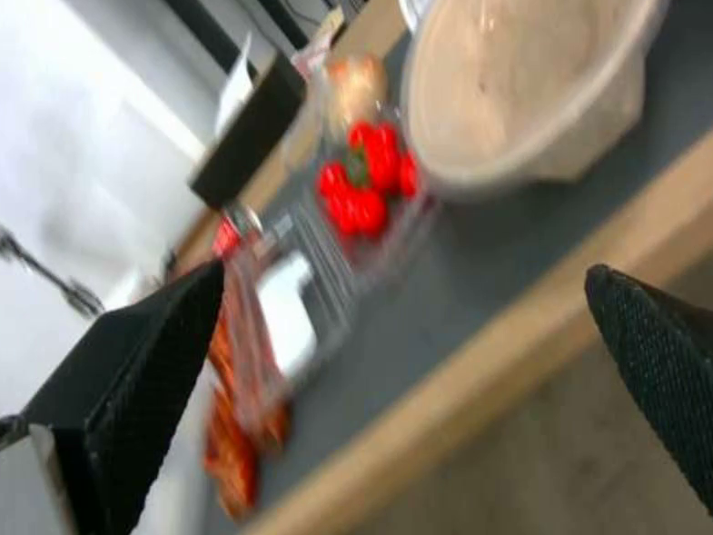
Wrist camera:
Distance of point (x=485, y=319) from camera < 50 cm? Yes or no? Yes
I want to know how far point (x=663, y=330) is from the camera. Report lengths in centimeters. Roughly 8.7 cm
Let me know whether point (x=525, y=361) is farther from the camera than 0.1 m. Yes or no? Yes
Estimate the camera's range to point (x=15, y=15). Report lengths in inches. Roughly 29.4 in
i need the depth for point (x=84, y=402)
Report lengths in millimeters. Roughly 74 mm
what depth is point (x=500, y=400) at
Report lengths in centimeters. Roughly 22.7 cm
